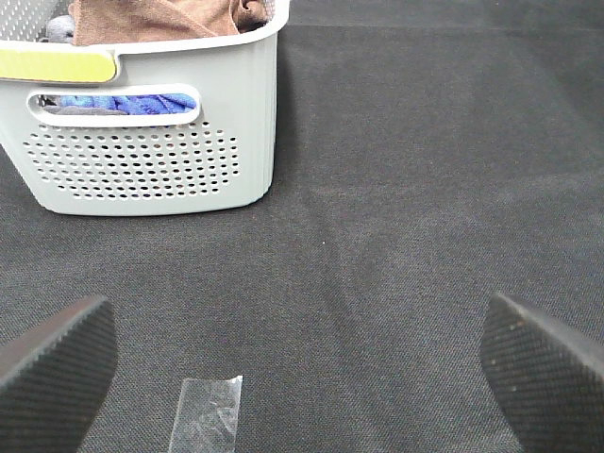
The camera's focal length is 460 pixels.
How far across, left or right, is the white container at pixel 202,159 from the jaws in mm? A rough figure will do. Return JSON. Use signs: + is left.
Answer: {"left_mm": 81}
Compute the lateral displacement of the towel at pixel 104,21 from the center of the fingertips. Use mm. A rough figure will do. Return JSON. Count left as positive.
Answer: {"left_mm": 188}
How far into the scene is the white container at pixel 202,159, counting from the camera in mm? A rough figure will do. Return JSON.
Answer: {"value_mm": 406}
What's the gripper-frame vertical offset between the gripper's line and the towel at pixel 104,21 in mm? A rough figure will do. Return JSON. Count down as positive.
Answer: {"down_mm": -78}
